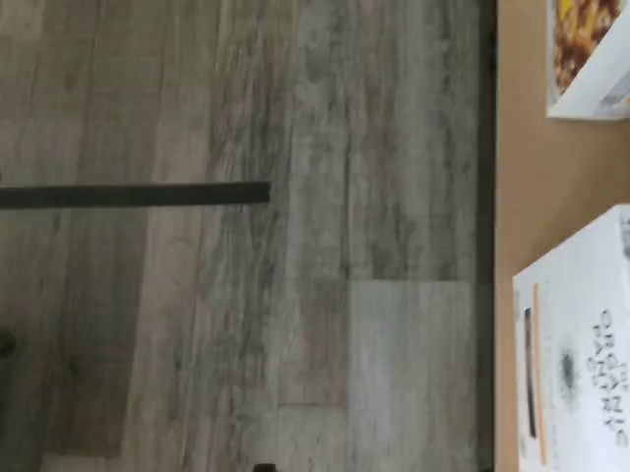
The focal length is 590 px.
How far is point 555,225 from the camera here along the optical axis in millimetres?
390

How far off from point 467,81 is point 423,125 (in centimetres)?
5.2

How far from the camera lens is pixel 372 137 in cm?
49.2

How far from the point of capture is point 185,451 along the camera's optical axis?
0.456 metres

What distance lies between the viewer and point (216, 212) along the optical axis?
0.493 metres

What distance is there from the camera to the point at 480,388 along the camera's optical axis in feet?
1.464

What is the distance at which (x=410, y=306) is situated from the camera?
1.518ft

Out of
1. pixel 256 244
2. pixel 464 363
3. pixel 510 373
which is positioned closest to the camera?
pixel 510 373

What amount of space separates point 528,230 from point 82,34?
0.423 meters

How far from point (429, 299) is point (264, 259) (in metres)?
0.136

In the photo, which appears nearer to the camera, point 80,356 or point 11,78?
point 80,356

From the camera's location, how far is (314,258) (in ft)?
1.564

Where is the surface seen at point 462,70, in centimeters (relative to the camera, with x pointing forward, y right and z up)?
(49.6, 11.5, 14.7)

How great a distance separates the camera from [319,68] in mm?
508

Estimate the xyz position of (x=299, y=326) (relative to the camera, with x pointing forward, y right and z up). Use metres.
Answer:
(0.467, -0.019, -0.063)

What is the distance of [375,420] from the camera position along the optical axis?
17.64 inches

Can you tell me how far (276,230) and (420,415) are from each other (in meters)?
0.183

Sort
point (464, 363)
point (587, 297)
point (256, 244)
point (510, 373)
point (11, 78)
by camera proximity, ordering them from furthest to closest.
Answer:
point (11, 78)
point (256, 244)
point (464, 363)
point (510, 373)
point (587, 297)

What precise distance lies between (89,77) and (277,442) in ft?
1.164

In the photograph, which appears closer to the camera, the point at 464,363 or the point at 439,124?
the point at 464,363

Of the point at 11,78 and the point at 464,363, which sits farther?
the point at 11,78

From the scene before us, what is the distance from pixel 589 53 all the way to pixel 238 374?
325mm

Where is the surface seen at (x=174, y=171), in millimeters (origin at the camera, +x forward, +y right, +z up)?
(504, -126, 64)
